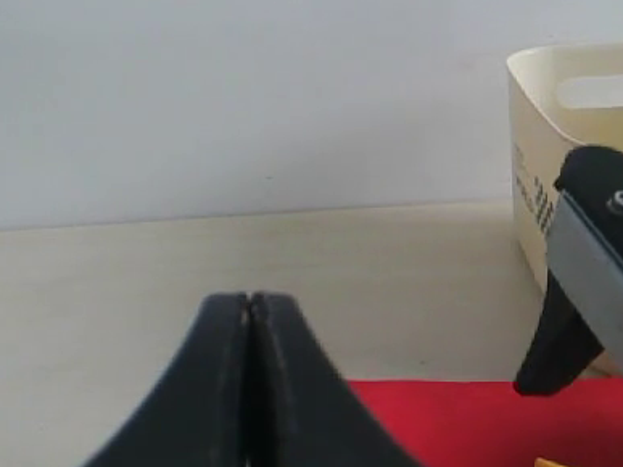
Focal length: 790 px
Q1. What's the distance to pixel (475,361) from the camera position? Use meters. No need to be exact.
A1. about 0.50 meters

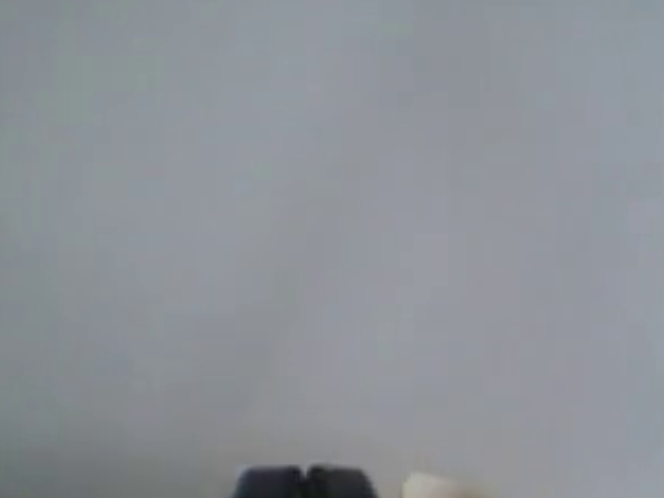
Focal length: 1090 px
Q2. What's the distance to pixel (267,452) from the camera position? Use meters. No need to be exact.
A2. about 0.66 meters

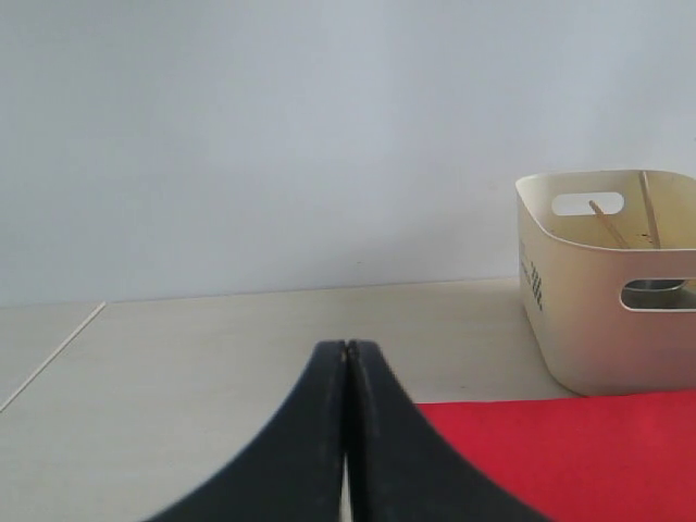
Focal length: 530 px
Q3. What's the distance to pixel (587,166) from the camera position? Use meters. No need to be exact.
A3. about 0.62 meters

